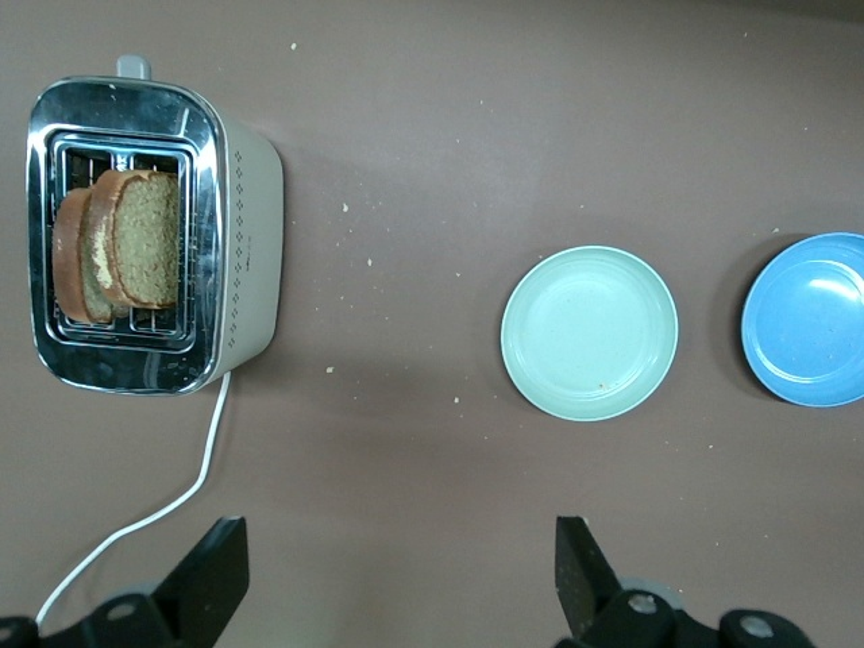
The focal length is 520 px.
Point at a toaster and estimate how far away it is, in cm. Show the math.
Pixel: (122, 122)
Opposite edges: (155, 81), (155, 393)
Apparent size = 393 − 81 = 312 px
Physical size ≈ 24.3 cm
Distance from the camera = focal length × physical size ÷ apparent size = 520 × 24.3 ÷ 312 = 40.5 cm
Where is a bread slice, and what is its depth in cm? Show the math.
Pixel: (137, 203)
Opposite edges: (134, 170), (134, 305)
Apparent size = 305 − 170 = 135 px
Physical size ≈ 10.0 cm
Distance from the camera = focal length × physical size ÷ apparent size = 520 × 10.0 ÷ 135 = 38.5 cm
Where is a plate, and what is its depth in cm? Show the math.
Pixel: (589, 327)
Opposite edges: (501, 333), (677, 333)
Apparent size = 677 − 501 = 176 px
Physical size ≈ 19.7 cm
Distance from the camera = focal length × physical size ÷ apparent size = 520 × 19.7 ÷ 176 = 58.2 cm
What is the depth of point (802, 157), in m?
0.576
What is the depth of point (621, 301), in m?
0.592
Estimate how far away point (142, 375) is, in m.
0.424
